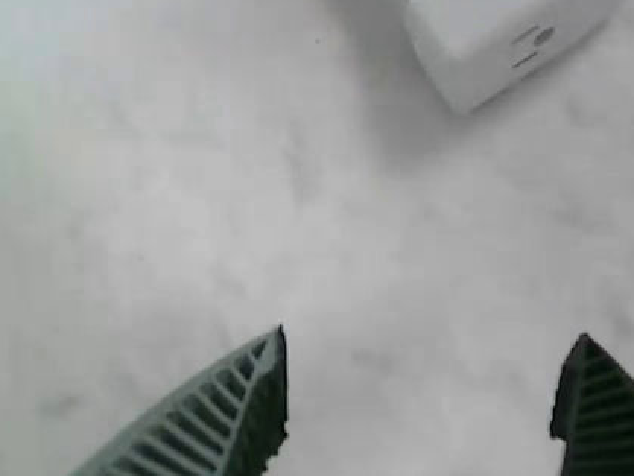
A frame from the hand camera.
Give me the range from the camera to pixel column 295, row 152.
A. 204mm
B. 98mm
A. 204mm
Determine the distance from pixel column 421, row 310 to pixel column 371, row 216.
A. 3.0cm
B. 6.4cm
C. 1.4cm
A. 3.0cm
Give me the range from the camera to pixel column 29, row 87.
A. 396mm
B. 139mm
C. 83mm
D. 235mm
D. 235mm
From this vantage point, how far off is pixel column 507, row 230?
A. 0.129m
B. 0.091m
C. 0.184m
C. 0.184m
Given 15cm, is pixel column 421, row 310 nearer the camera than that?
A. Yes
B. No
B. No
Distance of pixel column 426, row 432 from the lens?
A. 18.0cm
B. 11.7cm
A. 18.0cm
